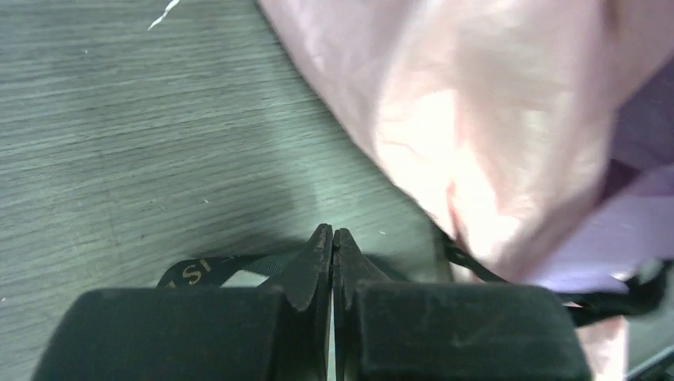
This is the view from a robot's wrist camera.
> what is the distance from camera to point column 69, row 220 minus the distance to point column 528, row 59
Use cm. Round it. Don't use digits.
four centimetres
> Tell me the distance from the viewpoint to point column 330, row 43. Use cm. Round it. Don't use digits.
twelve centimetres
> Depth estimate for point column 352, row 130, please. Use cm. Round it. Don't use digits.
fourteen centimetres
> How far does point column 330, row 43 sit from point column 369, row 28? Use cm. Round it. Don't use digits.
two centimetres
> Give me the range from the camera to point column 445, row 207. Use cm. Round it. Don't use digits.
seventeen centimetres
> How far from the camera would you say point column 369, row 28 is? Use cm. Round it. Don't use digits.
eleven centimetres
